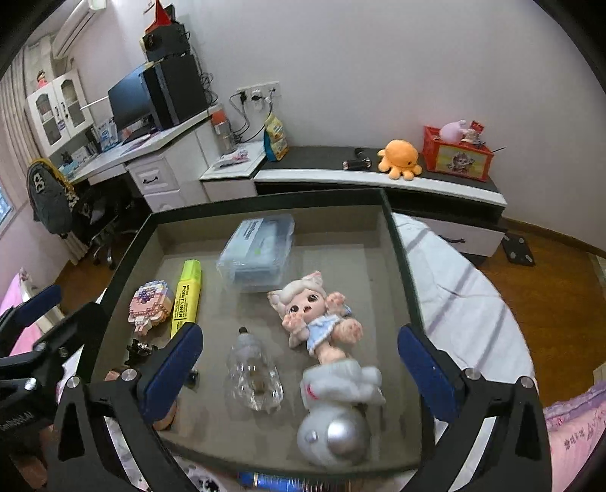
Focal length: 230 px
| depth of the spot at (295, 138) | 1165 millimetres. |
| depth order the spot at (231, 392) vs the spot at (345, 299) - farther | The spot at (345, 299). |
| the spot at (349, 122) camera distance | 1023 millimetres. |
